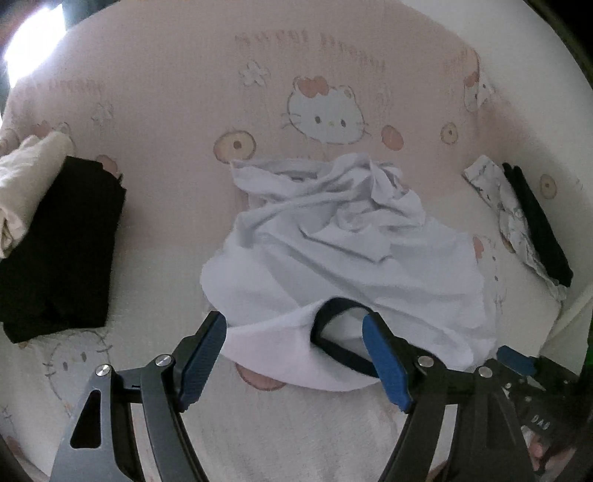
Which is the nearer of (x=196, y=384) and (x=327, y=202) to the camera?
(x=196, y=384)

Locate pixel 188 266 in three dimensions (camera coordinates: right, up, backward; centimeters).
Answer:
(-12.2, -2.1, -24.5)

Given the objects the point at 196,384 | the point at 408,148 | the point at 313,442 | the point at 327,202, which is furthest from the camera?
the point at 408,148

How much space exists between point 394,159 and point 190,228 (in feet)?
1.309

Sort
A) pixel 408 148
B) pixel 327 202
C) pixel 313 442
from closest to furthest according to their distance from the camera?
pixel 313 442 < pixel 327 202 < pixel 408 148

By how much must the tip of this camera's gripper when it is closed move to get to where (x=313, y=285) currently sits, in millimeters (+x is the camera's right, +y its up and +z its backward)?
(16, 5, -55)

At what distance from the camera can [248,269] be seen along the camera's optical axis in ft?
0.646

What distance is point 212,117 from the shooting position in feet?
0.974

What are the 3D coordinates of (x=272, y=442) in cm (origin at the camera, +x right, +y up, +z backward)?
(-1.8, -16.8, -14.5)

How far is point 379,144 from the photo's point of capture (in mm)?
404

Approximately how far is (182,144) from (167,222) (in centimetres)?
12.4

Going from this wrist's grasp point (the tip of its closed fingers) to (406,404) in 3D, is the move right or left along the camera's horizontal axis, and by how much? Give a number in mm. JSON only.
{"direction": "right", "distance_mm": 37}

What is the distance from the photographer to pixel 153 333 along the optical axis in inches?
7.57

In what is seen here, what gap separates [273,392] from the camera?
0.175 m

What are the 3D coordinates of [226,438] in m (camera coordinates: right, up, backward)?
(-0.060, -0.168, -0.143)

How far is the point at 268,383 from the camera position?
0.591ft

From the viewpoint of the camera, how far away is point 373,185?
271 millimetres

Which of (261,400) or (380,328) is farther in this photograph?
(261,400)

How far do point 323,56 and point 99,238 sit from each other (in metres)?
0.466

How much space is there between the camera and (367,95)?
0.369 m

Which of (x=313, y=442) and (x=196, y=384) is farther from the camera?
(x=313, y=442)

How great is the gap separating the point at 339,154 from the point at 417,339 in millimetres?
333

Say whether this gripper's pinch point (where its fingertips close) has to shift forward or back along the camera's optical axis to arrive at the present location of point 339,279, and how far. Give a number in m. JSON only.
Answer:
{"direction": "forward", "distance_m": 0.058}

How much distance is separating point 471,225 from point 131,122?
1.994 ft

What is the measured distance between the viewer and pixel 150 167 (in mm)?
284

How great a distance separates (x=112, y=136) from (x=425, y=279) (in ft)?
1.559

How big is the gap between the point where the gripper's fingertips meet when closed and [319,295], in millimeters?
55
